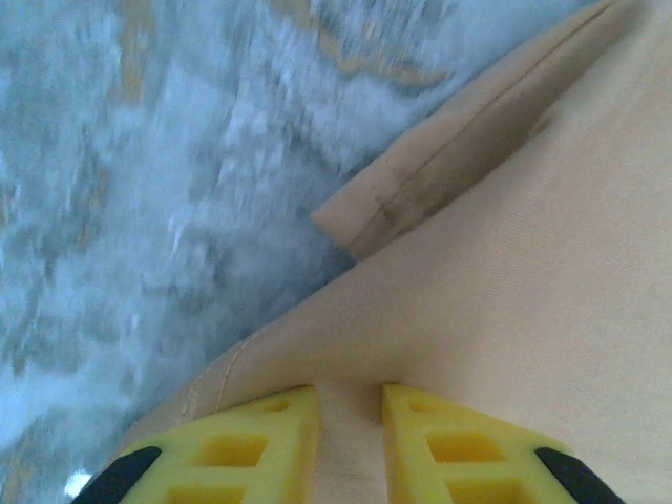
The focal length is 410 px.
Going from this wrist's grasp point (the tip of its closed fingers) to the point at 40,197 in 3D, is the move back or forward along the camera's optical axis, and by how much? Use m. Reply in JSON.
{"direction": "back", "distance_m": 0.017}

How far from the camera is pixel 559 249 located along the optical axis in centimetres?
9.4

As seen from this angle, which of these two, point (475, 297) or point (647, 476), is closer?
point (475, 297)

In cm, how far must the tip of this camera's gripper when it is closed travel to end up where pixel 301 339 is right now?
2.3

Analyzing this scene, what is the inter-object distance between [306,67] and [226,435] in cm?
6.9

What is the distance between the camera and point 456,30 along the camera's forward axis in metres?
0.084

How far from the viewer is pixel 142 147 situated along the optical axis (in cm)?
7.8

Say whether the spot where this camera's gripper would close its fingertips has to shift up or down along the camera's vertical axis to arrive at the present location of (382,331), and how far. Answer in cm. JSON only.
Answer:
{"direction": "up", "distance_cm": 1.9}

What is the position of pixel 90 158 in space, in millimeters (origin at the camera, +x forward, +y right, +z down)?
(76, -47, -18)

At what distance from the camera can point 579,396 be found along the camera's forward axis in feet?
0.342

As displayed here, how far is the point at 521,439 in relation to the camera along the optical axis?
6.5cm

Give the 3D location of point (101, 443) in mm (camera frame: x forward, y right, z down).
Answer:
(86, -51, 40)

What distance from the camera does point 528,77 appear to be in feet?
0.281

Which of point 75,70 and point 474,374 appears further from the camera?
point 474,374

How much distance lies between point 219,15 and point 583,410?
0.124 m

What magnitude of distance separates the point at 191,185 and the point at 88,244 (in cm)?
2.3

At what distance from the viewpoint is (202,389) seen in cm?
8.2

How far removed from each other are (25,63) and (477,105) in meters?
0.085

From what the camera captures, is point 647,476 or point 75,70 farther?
point 647,476

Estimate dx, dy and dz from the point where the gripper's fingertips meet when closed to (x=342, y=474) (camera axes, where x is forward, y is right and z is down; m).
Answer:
(0.001, -0.001, 0.016)

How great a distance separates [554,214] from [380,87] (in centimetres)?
4.8

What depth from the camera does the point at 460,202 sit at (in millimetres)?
88

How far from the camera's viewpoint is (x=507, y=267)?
9.1cm

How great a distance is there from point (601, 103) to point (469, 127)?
3.0 cm

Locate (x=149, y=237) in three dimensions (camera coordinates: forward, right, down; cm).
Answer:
(8.1, -3.8, -0.3)
